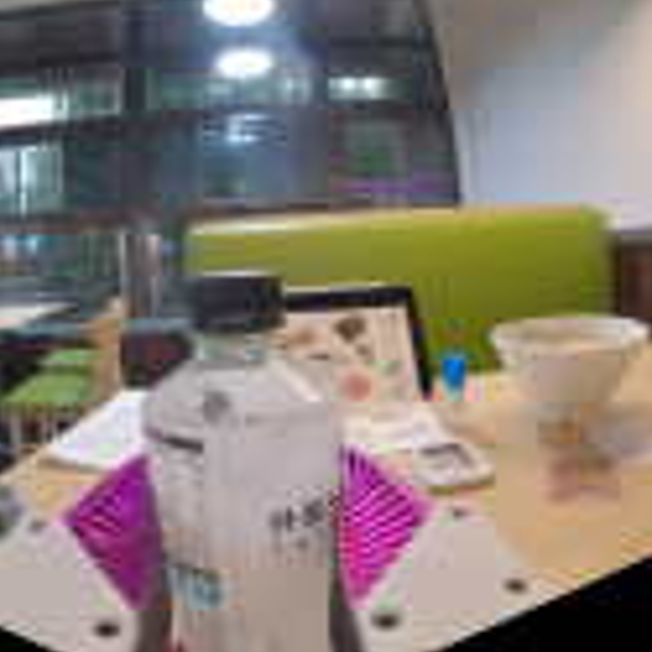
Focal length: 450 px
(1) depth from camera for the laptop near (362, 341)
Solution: 69.4 centimetres
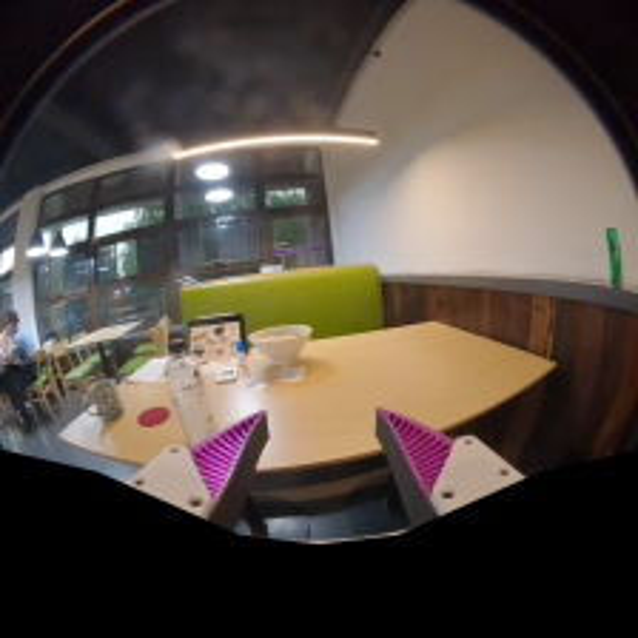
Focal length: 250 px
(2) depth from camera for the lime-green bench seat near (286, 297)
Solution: 145.5 centimetres
